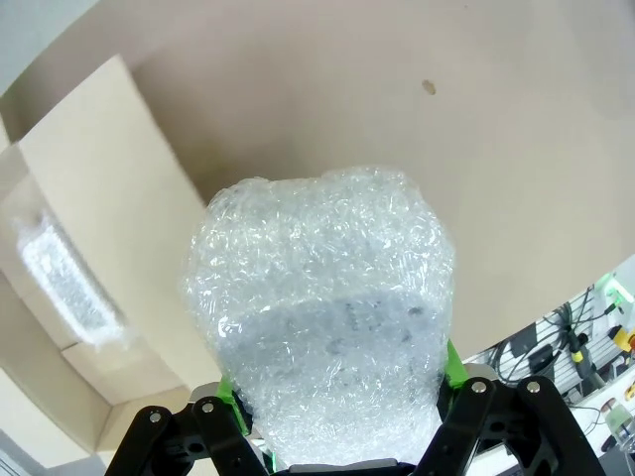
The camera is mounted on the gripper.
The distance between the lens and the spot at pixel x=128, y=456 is 7.8 cm.
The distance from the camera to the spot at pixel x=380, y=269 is 9.2 cm.
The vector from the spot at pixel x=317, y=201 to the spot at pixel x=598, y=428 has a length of 125.9 cm.
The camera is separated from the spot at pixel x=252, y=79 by 30.1 cm.
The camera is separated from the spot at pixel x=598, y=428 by 76.1 cm.
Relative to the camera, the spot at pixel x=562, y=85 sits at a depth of 31.1 cm.
